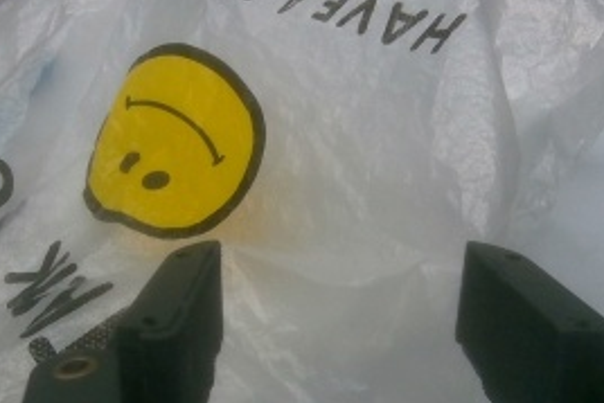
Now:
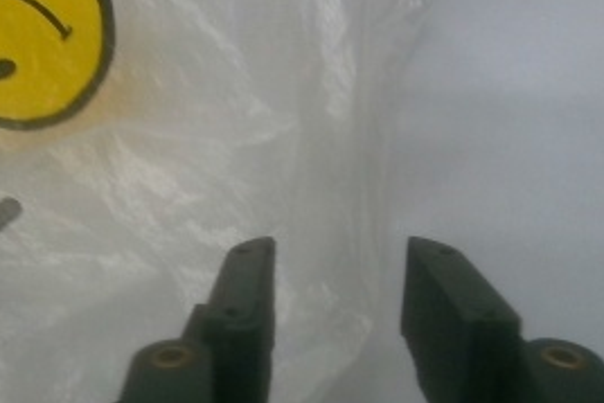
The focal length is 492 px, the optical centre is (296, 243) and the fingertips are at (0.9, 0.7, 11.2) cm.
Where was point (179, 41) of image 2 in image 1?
[313, 186]
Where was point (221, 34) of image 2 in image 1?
[353, 189]
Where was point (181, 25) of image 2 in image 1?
[318, 174]
